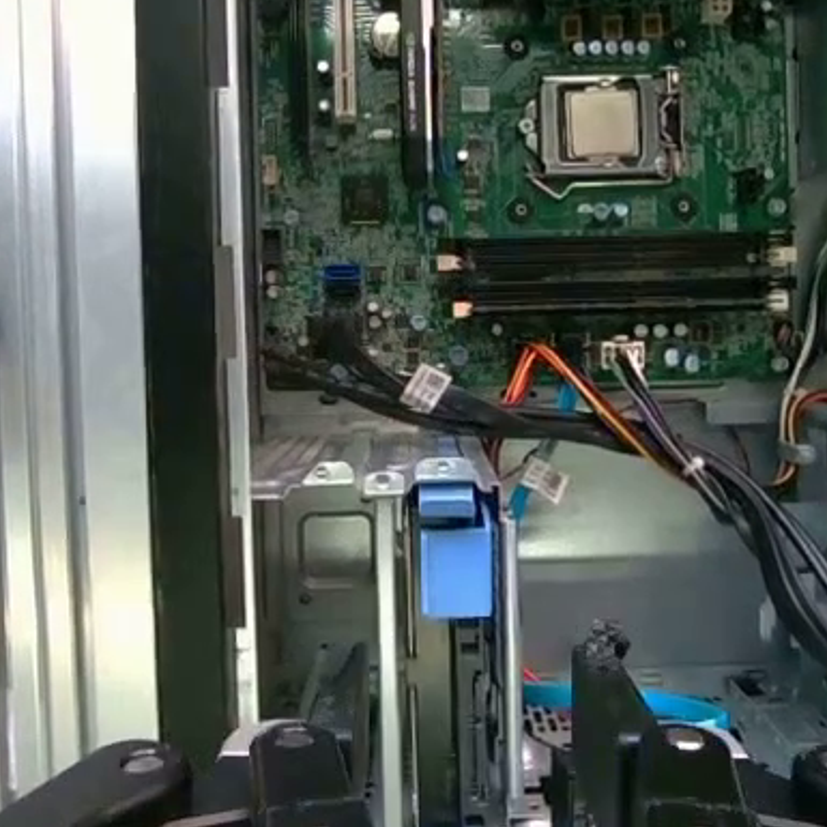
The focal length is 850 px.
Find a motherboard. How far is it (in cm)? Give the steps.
Pixel: (523, 106)
Endpoints: (257, 124), (787, 113)
Apparent size = sqrt((787 - 257)^2 + (124 - 113)^2) = 530 px
Physical size: about 24.4 cm
Distance from the camera = focal length * physical size / apparent size = 850 * 24.4 / 530 = 39.1 cm
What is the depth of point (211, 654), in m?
0.233
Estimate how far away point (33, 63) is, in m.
0.401
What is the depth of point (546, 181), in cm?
38.9
